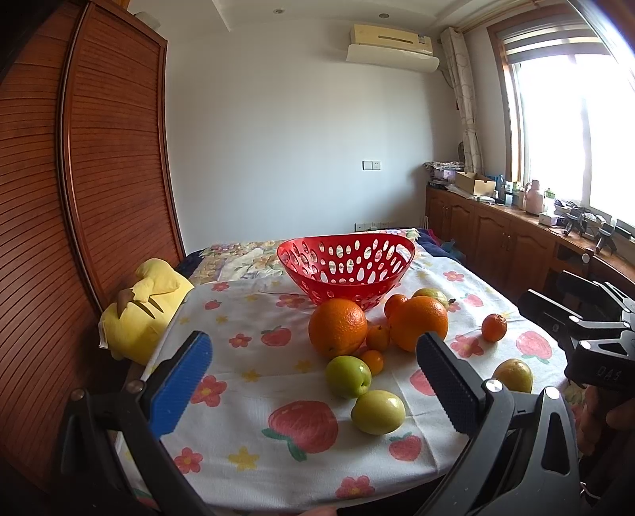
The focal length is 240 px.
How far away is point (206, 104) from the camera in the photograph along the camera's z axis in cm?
170.1

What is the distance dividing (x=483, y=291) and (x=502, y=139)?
6.025 feet

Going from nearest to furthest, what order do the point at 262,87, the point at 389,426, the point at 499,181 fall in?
the point at 389,426, the point at 499,181, the point at 262,87

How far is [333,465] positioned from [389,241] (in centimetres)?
41.7

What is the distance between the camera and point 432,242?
1.420 meters

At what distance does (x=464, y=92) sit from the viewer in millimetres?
1441

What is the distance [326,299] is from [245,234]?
2046mm

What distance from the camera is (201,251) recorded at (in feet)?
4.689

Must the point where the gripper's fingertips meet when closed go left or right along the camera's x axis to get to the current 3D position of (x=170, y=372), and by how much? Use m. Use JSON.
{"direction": "left", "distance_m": 0.052}

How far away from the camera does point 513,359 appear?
0.665 ft

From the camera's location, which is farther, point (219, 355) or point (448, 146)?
point (448, 146)

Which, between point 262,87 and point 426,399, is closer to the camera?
point 426,399

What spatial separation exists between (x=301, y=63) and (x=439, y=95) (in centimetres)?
137.8

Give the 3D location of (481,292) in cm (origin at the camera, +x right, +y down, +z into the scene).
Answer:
(35.3, 6.3, 43.3)

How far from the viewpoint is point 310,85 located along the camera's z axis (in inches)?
68.17

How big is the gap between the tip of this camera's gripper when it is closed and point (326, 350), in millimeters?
174

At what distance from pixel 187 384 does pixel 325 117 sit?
2236 millimetres

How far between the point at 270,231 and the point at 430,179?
5.485 feet

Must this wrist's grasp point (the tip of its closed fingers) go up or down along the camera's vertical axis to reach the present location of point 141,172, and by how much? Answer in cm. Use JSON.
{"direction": "up", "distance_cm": 44.9}

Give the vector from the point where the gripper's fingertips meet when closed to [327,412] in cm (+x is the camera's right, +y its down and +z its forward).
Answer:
(1.4, 13.5, 11.0)

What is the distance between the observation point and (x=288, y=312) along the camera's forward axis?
17.04 inches

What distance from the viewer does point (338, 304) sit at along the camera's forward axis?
0.313m

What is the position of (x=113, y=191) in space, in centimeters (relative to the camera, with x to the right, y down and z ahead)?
(-77.4, -27.6, 66.2)

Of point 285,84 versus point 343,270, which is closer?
point 343,270

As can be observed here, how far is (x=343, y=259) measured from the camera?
0.536m

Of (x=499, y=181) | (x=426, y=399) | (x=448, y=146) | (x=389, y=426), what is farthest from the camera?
(x=448, y=146)

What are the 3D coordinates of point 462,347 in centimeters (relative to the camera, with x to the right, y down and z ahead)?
(22.4, 12.8, 30.6)
